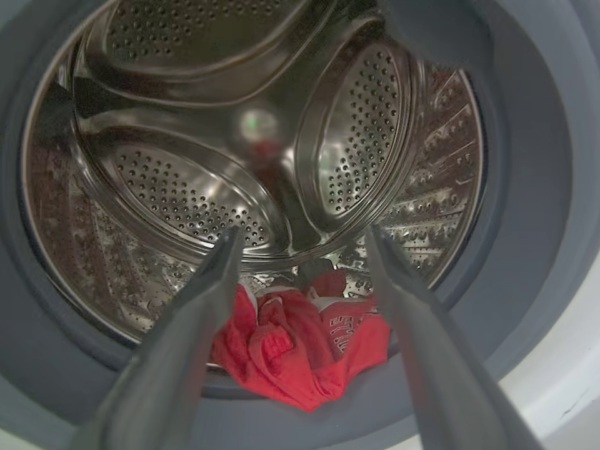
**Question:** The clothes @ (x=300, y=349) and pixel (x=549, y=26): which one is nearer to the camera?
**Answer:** pixel (x=549, y=26)

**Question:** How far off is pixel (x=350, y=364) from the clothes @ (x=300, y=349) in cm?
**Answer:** 4.3

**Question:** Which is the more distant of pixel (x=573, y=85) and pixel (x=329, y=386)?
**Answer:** pixel (x=329, y=386)

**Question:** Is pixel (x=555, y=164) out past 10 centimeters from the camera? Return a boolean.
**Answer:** True

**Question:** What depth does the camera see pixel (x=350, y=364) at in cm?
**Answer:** 24.1

